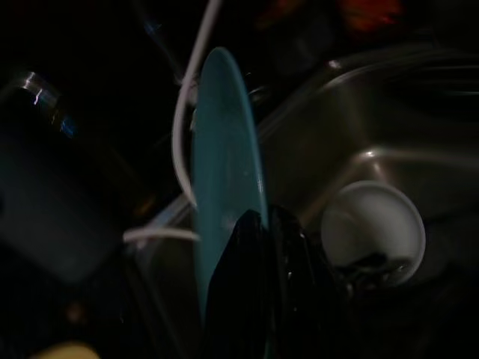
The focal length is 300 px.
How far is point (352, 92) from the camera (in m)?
0.534
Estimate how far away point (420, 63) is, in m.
0.447
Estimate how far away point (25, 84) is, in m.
0.377
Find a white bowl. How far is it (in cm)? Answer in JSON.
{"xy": [374, 232], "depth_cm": 45.7}
